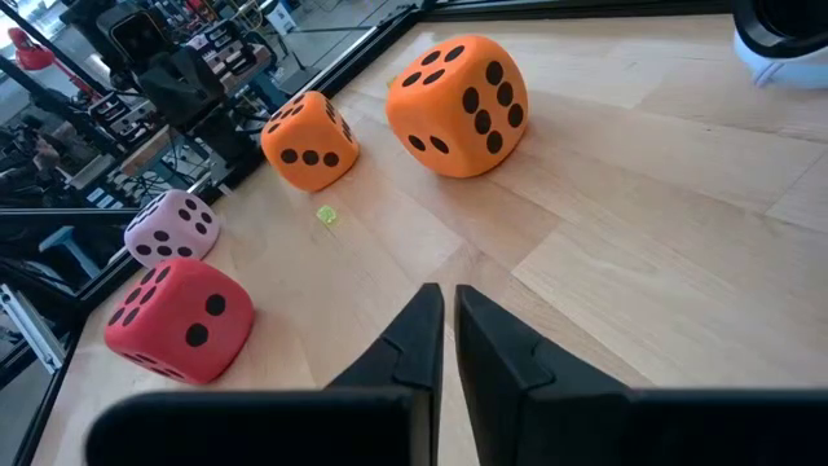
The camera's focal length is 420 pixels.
If this photo were printed on clear film and viewed from the back, would the orange die at (458, 99) be on the left or right of the red die at (183, 317)? Format: JSON -> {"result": "left"}
To slide the orange die at (458, 99) toward the red die at (183, 317), which way do I push it, left or right, from the camera's view? Format: JSON -> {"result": "left"}
Sweeping a ruler's edge top-to-bottom across the picture, which object does it meet first, the orange die at (458, 99) or the red die at (183, 317)? Format: JSON -> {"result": "the orange die"}
